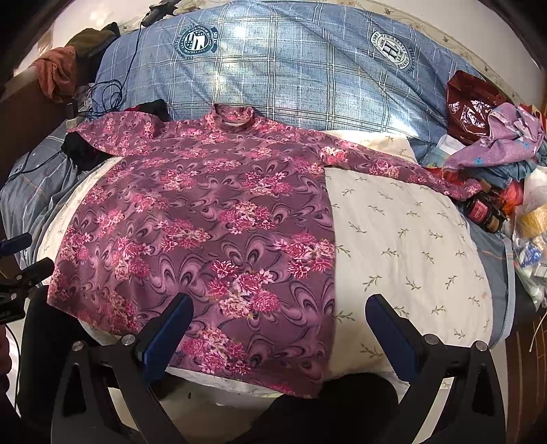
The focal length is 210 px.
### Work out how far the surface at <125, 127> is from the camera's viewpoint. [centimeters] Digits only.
42.1

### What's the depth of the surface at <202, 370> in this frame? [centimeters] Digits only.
17.1

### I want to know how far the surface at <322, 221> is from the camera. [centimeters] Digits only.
24.7

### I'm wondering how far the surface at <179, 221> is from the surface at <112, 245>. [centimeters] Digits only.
9.8

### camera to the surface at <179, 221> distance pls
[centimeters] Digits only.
23.9

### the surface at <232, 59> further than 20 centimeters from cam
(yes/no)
Yes

